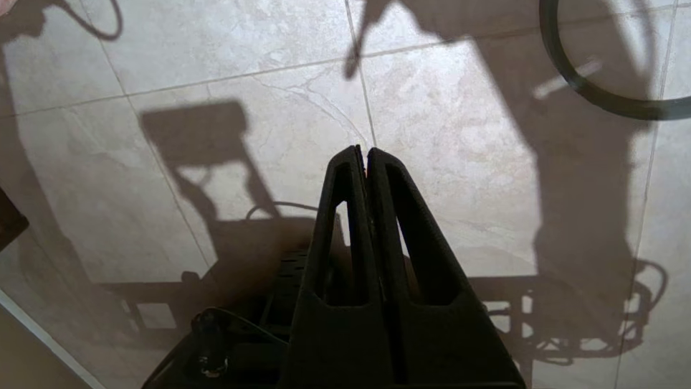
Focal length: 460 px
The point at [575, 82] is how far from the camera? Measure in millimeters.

I'd estimate 488 mm.

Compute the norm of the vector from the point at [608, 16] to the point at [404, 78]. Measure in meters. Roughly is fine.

Straight line: 0.21 m.

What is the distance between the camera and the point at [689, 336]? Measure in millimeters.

It's 664 mm away.

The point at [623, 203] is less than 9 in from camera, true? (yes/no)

no

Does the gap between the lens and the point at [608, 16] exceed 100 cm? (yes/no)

no

